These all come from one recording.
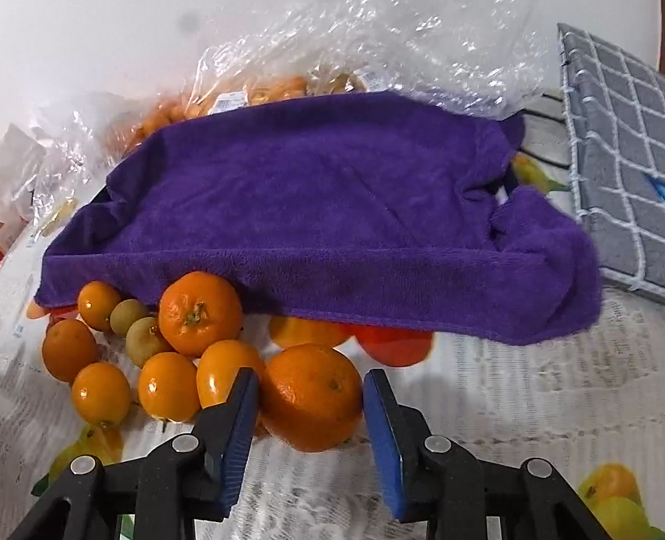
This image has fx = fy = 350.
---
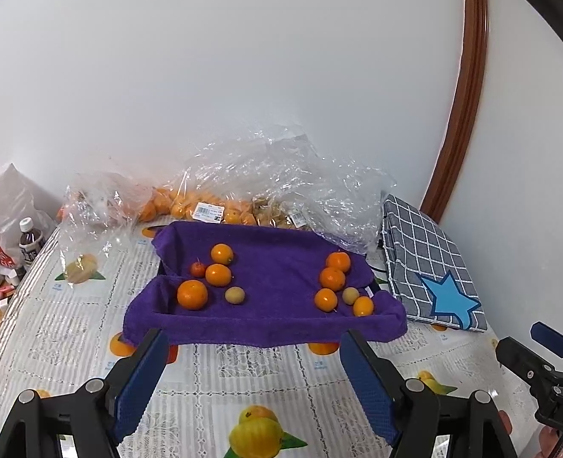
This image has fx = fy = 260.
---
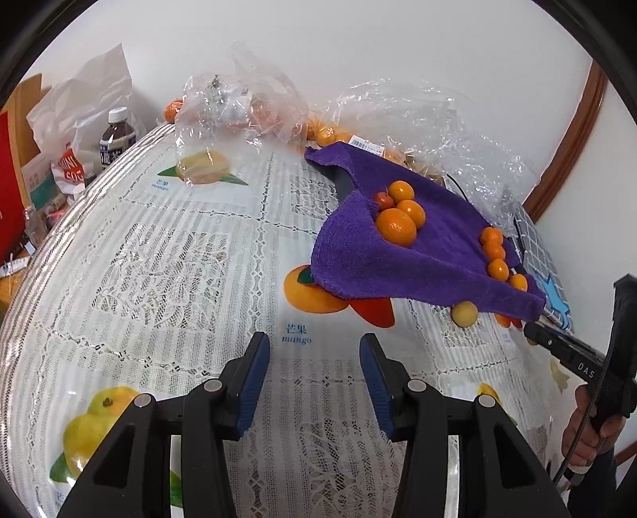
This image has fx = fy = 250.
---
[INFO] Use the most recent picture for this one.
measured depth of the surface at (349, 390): 4.8 inches
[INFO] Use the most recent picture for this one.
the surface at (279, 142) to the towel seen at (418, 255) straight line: 9.9 inches
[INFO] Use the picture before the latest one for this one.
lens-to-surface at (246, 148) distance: 20.6 inches
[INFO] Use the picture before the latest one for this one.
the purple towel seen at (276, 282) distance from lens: 15.5 inches
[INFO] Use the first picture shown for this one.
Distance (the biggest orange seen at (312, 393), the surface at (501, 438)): 3.2 inches
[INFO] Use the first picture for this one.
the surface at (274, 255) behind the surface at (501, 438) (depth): 1.5 inches
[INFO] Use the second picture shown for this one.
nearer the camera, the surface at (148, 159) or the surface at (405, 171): the surface at (148, 159)
